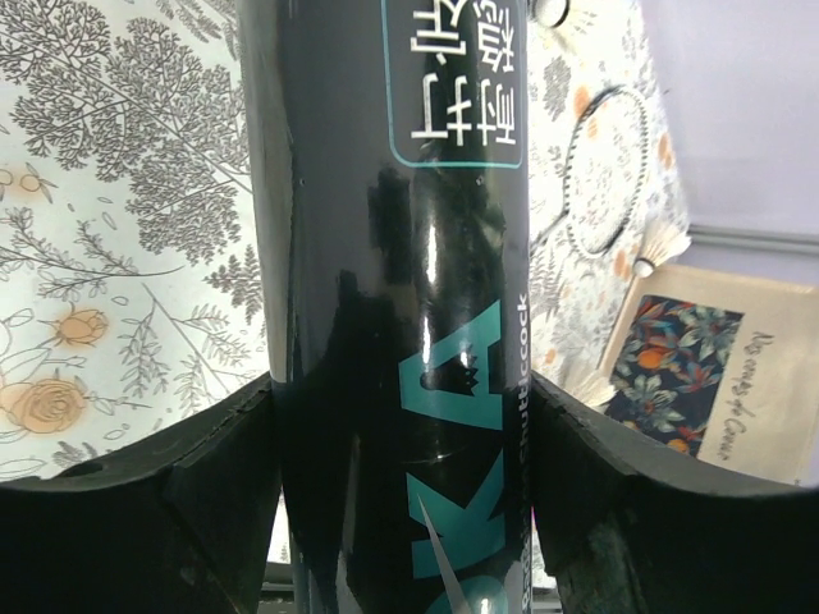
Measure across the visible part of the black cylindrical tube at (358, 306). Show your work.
Physical size ≈ 5.8 cm
Edge pixels: (266, 308), (527, 305)
Size in the image = √((527 − 266)² + (308 − 305)²) = 261 px
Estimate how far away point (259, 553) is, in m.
0.109
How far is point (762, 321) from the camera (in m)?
0.653
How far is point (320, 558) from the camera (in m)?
0.110
